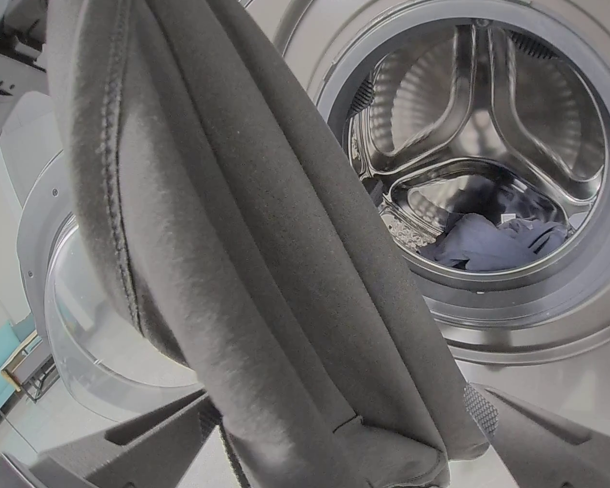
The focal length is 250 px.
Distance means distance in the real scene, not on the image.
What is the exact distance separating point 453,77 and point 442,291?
368 mm

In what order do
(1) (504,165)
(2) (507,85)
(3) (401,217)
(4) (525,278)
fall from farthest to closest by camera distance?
(3) (401,217) → (1) (504,165) → (2) (507,85) → (4) (525,278)

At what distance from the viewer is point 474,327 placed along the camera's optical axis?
0.811 feet

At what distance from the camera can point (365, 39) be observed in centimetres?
17.1

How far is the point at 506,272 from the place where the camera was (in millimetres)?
261

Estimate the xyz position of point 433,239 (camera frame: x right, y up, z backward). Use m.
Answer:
(0.299, 0.014, -0.538)

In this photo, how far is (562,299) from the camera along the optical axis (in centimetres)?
16.0

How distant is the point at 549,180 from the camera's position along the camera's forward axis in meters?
0.315

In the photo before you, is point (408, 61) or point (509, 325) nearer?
point (509, 325)

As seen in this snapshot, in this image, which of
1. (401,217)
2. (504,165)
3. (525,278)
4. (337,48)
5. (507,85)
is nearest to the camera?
(337,48)

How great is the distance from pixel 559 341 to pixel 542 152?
0.326 m

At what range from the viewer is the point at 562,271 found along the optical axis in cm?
18.0

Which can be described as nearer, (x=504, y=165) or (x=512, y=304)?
(x=512, y=304)

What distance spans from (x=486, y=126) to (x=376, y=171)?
0.261 meters

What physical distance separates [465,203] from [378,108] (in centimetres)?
28.1

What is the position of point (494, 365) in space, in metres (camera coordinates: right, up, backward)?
(0.244, -0.159, -0.246)

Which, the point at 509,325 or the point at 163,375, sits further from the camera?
the point at 163,375

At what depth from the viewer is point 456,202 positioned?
485 mm

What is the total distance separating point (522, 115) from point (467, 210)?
0.233m

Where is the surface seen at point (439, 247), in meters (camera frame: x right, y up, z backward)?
(0.265, -0.005, -0.451)

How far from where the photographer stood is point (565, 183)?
0.976 feet

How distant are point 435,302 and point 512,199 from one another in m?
0.344

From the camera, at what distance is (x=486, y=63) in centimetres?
29.3
